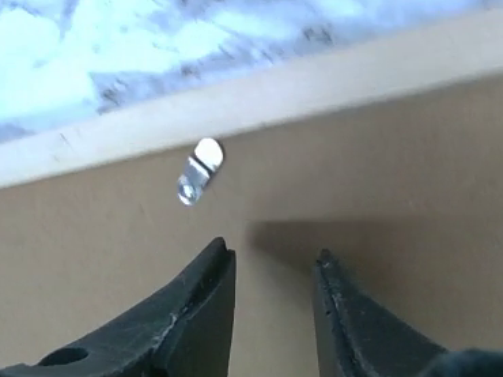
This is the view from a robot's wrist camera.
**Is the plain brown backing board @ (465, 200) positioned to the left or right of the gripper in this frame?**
right

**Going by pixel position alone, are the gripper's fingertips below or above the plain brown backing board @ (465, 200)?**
below

